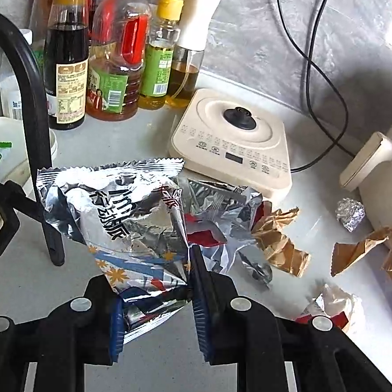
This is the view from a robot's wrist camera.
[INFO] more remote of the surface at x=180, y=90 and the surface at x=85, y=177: surface at x=180, y=90
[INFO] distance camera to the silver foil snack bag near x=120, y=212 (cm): 9.0
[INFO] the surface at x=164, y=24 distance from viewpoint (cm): 33.0
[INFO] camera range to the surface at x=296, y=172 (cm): 42.0
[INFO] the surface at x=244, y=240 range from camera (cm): 24.9
